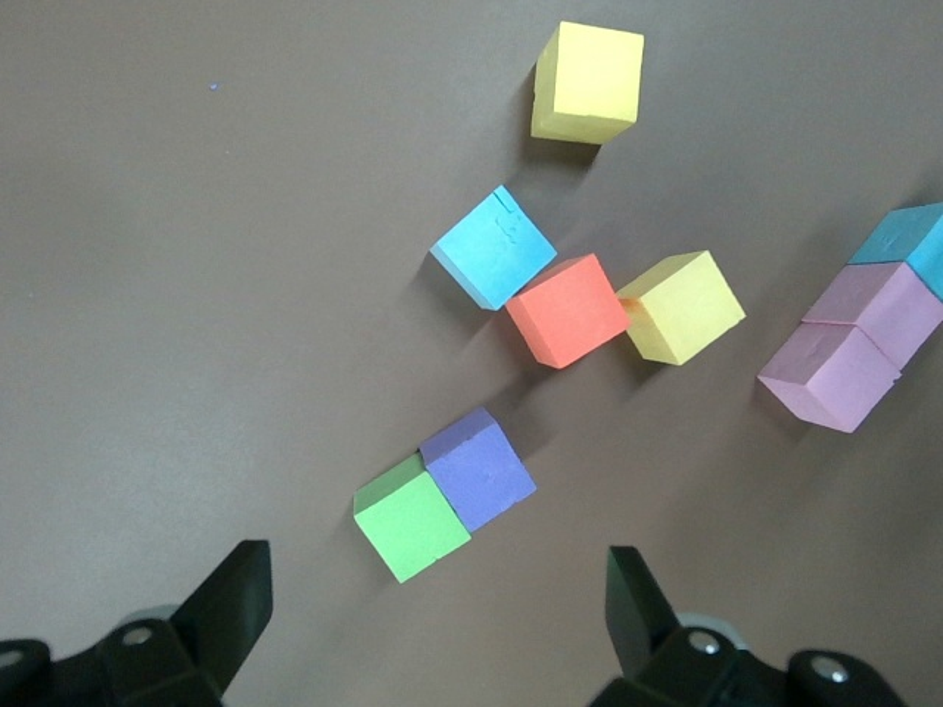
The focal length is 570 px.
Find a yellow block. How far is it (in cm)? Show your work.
Pixel: (679, 305)
Edges: (631, 338), (724, 279)
Apparent size = sqrt((724 - 631)^2 + (338 - 279)^2) = 110 px
Actual size: about 8.2 cm
Distance from the camera = focal length * actual size / apparent size = 570 * 8.2 / 110 = 42.5 cm
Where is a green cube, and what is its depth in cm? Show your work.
Pixel: (404, 514)
Edges: (380, 477), (434, 561)
Apparent size = sqrt((434 - 380)^2 + (561 - 477)^2) = 100 px
Actual size: about 7.4 cm
Distance from the camera = focal length * actual size / apparent size = 570 * 7.4 / 100 = 42.2 cm
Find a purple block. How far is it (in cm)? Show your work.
Pixel: (473, 463)
Edges: (449, 426), (504, 510)
Apparent size = sqrt((504 - 449)^2 + (510 - 426)^2) = 100 px
Actual size: about 7.5 cm
Distance from the camera = focal length * actual size / apparent size = 570 * 7.5 / 100 = 42.8 cm
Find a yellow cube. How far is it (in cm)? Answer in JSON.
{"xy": [587, 81], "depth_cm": 38.3}
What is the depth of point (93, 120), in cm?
39.4
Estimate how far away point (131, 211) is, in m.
0.40
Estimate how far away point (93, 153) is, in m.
0.40
